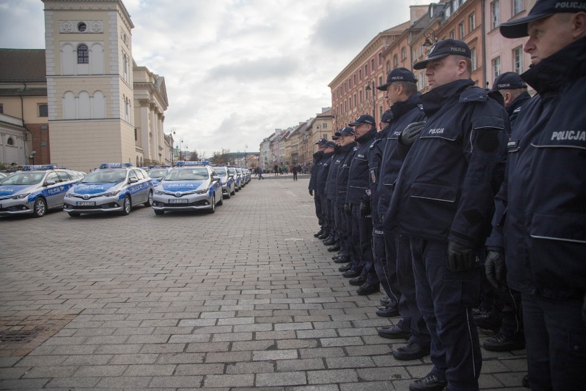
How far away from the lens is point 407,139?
10.9ft

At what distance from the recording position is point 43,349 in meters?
3.69

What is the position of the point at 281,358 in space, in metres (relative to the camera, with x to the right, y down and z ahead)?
(-0.09, 1.32, 3.48)

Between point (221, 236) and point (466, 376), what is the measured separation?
7943 mm

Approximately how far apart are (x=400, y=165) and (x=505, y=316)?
1631mm

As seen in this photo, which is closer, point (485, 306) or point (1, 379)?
point (1, 379)

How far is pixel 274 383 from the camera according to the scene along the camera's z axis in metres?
3.08

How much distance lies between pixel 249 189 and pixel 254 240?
24252 mm

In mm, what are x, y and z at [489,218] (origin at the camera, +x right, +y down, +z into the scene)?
(1167, 139, 2537)

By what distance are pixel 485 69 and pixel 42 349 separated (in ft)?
107

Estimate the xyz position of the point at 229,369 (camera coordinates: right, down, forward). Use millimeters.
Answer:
(-484, 1339, 3288)

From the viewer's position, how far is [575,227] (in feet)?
5.94

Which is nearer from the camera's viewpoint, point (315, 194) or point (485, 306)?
point (485, 306)

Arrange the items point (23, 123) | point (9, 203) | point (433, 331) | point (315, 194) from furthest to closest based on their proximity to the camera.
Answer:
point (23, 123), point (9, 203), point (315, 194), point (433, 331)

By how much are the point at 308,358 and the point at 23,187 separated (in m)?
14.8

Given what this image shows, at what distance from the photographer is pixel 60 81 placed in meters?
48.9

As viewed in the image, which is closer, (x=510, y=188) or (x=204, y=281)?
(x=510, y=188)

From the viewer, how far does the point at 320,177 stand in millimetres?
9273

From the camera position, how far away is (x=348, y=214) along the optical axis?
5938 millimetres

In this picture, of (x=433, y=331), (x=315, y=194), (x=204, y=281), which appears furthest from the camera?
(x=315, y=194)

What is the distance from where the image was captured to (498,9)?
28333 millimetres

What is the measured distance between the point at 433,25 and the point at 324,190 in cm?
3756

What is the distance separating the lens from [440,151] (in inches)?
110
